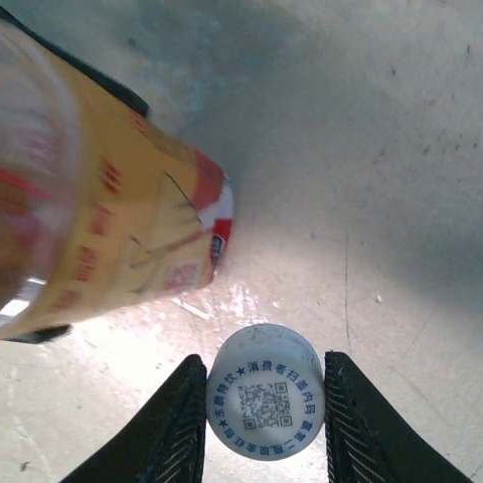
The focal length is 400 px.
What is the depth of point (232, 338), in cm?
10.1
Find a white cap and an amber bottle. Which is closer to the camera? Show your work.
White cap: at (265, 405), depth ≈ 9.4 cm
Amber bottle: at (69, 231), depth ≈ 7.1 cm
Compare the depths: 7.1 < 9.4
Closer: amber bottle
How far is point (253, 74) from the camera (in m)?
0.203
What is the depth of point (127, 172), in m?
0.086
